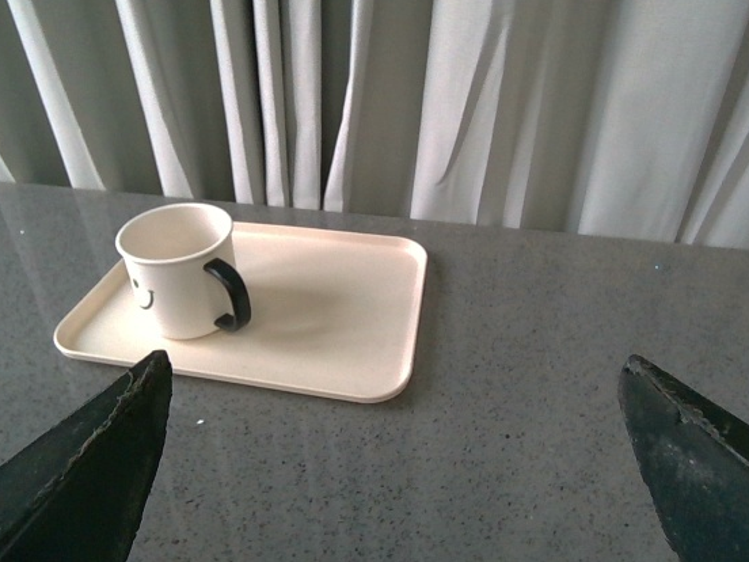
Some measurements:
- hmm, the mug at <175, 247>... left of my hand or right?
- left
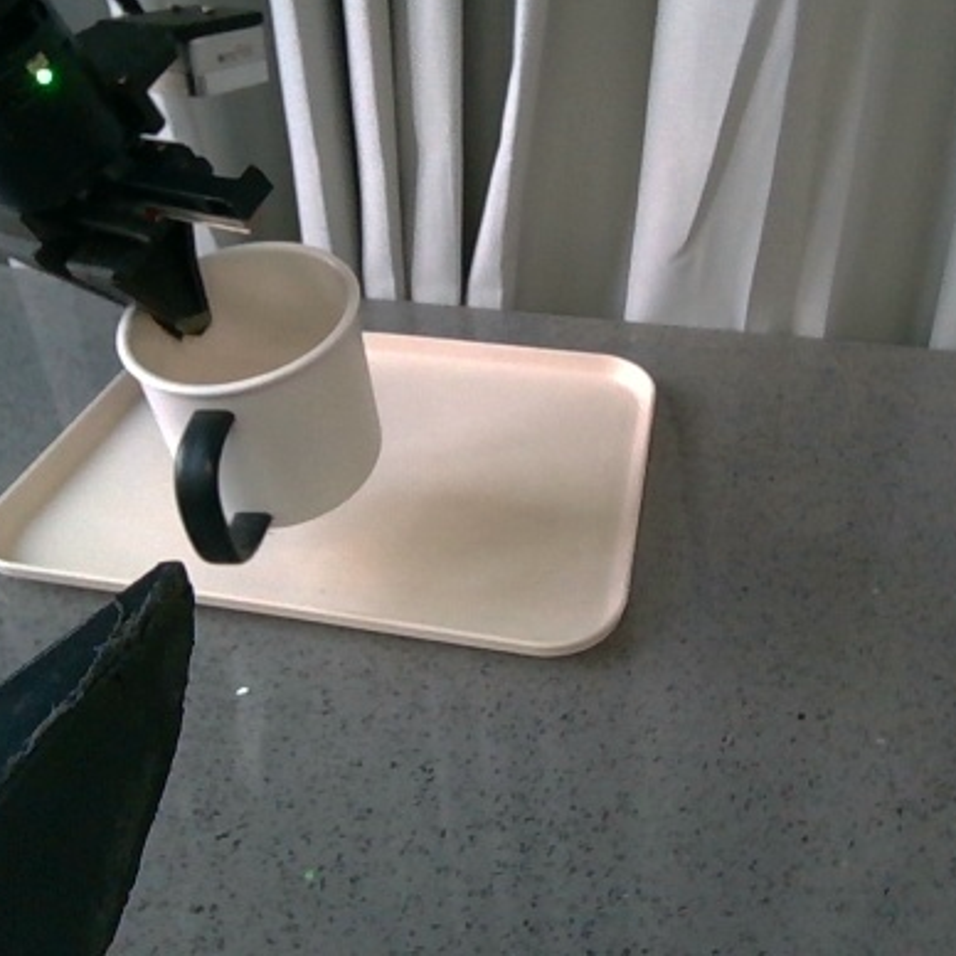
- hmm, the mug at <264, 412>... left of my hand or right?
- left
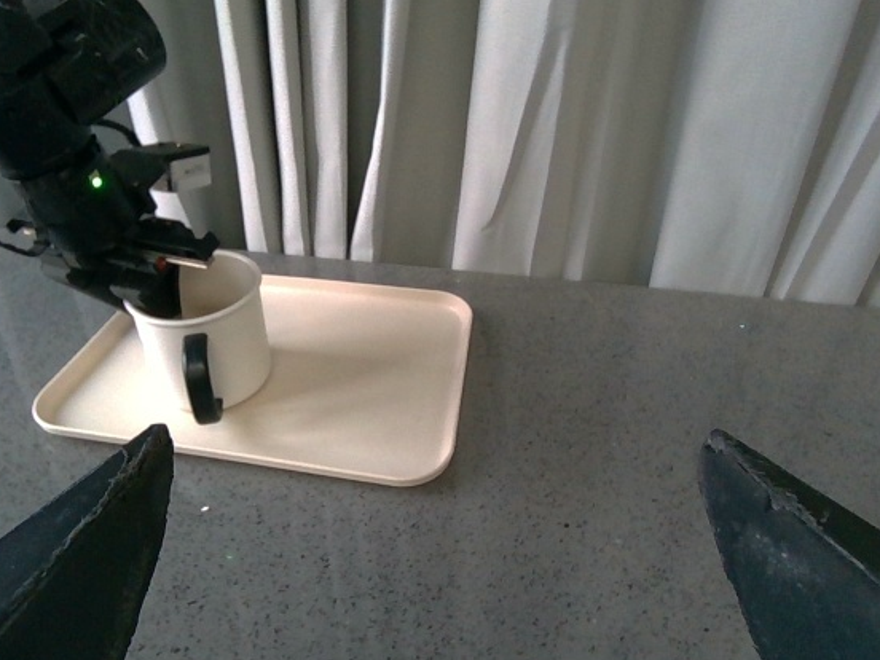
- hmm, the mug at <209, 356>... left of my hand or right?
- left
